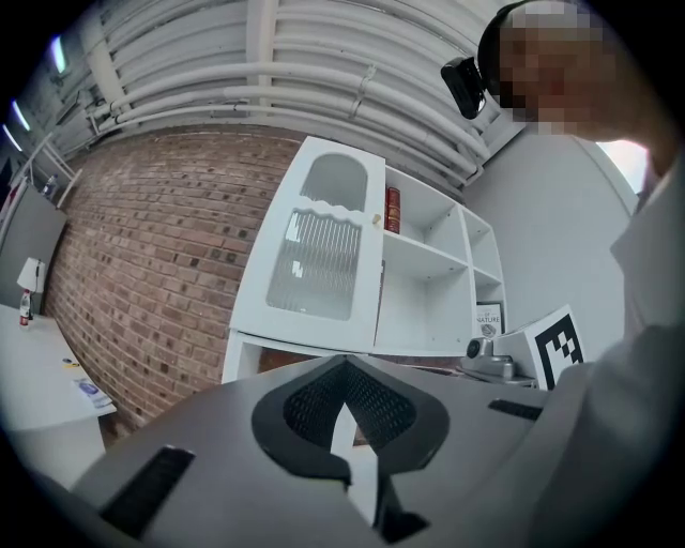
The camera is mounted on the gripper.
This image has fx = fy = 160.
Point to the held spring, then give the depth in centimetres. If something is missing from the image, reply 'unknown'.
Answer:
unknown
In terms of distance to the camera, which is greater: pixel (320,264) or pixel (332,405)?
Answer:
Pixel (320,264).
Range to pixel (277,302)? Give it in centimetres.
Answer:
31 centimetres.
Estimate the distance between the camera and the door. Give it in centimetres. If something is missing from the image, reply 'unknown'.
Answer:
36 centimetres.
